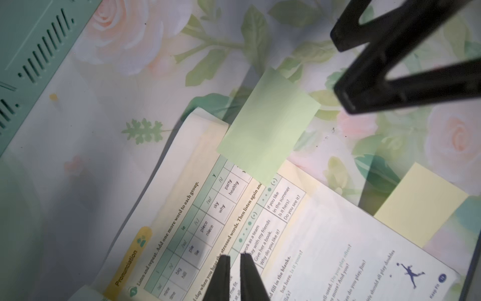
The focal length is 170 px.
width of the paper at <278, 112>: 5.6 centimeters
